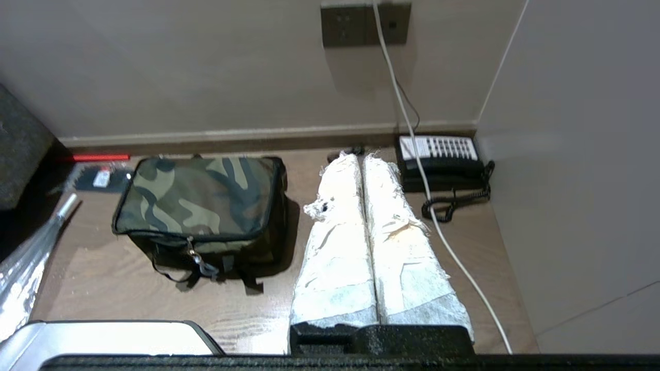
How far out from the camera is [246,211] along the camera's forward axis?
670mm

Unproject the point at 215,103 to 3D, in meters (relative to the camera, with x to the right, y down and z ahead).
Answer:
(-0.292, -0.213, 0.842)

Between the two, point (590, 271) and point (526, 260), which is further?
point (526, 260)

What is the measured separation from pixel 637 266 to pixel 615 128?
18.4cm

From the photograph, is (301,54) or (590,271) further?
(301,54)

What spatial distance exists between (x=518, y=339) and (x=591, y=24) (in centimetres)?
57.7

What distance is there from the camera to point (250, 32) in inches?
27.05

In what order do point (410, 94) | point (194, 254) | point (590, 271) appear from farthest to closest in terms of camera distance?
point (410, 94), point (194, 254), point (590, 271)

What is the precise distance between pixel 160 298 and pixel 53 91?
1.861ft

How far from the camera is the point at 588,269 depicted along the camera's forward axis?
511 millimetres

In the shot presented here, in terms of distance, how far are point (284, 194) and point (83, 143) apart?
0.63 m

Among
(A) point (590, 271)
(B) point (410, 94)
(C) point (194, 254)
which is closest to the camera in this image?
(A) point (590, 271)

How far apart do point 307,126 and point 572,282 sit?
680 mm

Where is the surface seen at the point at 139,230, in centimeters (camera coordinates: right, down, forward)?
(-37.3, 8.4, 64.7)

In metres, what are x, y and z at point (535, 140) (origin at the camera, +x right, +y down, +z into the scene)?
(0.398, -0.092, 0.639)

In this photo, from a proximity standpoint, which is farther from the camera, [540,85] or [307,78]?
[307,78]

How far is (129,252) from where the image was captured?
81.7 cm

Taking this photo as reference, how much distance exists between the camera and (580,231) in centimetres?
52.3

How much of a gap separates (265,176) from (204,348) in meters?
0.36

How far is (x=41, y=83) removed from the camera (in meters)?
0.78

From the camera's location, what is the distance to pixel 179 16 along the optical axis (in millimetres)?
656

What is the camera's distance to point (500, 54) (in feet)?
2.43

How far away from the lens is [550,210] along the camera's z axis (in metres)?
0.60
